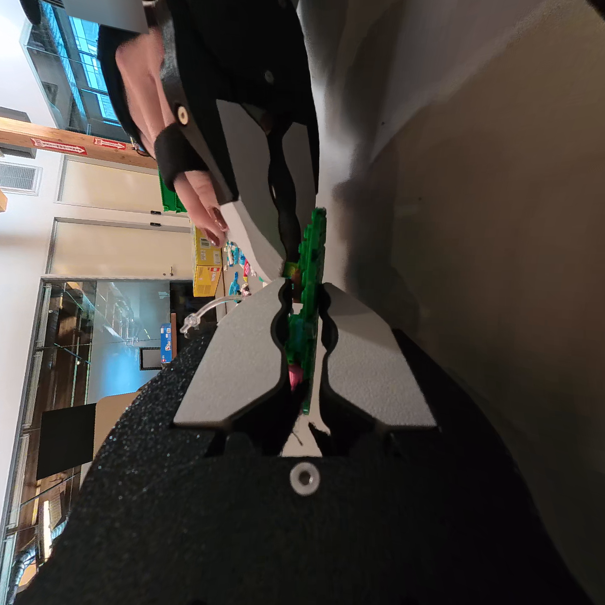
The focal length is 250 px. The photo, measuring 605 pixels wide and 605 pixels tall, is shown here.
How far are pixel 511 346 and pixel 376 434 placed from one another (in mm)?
60

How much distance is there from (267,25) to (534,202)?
0.14m

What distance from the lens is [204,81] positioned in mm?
105

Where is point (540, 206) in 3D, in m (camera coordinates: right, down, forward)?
(0.074, -0.030, 0.079)

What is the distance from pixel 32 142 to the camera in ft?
8.90

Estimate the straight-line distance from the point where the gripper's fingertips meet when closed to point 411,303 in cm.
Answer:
5.7

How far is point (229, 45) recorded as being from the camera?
0.11m

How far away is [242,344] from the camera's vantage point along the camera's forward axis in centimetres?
8.7

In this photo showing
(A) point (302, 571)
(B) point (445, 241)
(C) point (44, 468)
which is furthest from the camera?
(C) point (44, 468)

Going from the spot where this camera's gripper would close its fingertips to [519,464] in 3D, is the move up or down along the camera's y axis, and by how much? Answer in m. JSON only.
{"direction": "down", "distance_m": 0.064}

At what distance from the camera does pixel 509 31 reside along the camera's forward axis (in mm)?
85

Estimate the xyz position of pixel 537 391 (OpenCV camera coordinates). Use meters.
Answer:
(0.074, 0.028, 0.080)

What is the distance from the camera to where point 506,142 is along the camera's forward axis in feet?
0.28

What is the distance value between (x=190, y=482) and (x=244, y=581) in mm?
18

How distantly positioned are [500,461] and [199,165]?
16.0cm

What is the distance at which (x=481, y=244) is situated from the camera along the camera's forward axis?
0.09 meters

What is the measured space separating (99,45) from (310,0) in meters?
0.17

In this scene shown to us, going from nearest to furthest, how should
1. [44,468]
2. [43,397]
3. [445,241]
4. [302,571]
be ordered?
[302,571] < [445,241] < [44,468] < [43,397]

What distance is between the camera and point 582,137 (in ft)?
0.23

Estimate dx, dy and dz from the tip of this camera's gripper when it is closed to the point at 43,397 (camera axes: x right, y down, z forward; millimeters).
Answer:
(-3071, 1135, 2863)

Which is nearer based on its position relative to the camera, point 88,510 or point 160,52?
point 88,510

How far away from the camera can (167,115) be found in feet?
0.41

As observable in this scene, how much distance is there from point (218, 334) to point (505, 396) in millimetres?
103

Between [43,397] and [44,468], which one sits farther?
[43,397]

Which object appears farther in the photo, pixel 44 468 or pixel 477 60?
pixel 44 468

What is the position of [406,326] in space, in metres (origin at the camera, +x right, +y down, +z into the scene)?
(0.052, 0.012, 0.126)

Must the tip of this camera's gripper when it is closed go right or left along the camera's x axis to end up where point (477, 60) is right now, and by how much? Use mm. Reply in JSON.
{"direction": "right", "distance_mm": 64}
